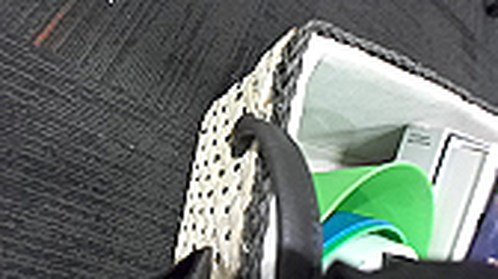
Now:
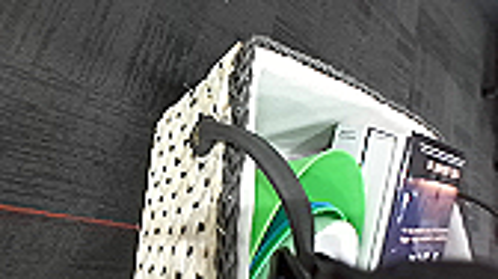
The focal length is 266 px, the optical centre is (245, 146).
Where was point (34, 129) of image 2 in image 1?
[86, 171]
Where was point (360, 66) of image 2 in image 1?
hidden
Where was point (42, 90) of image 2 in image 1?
[108, 117]
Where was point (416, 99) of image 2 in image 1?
out of view
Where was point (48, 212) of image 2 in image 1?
out of view
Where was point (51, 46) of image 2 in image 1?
[128, 60]
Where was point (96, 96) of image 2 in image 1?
[174, 130]
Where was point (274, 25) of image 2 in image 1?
hidden
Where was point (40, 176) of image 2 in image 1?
[81, 247]
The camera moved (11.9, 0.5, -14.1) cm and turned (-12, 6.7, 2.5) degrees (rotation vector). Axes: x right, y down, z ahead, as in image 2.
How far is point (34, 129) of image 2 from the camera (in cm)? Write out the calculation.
In image 1: (86, 171)
Lens distortion: small
With the camera's turn undone = (86, 171) rotated by (12, -6.7, -2.5) degrees = (41, 123)
Parallax in x = 41 − 34 = 7 px, too small to triangulate
Depth by eye ≈ 36.6 cm
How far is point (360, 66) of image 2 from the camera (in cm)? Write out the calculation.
In image 1: hidden, so can't triangulate
Depth by eye ≈ 80.3 cm
